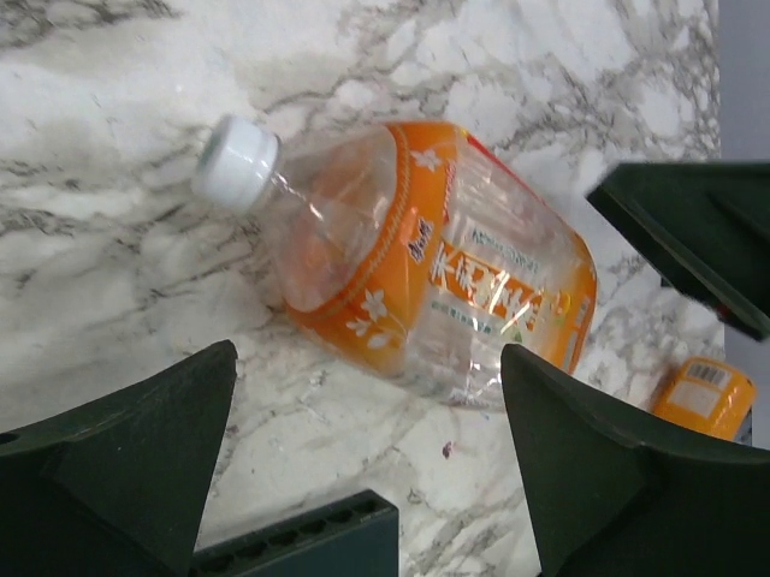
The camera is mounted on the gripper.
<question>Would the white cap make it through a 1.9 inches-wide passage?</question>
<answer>yes</answer>
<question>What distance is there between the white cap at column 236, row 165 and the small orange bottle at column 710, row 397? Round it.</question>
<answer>The white cap at column 236, row 165 and the small orange bottle at column 710, row 397 sit about 18 inches from each other.</answer>
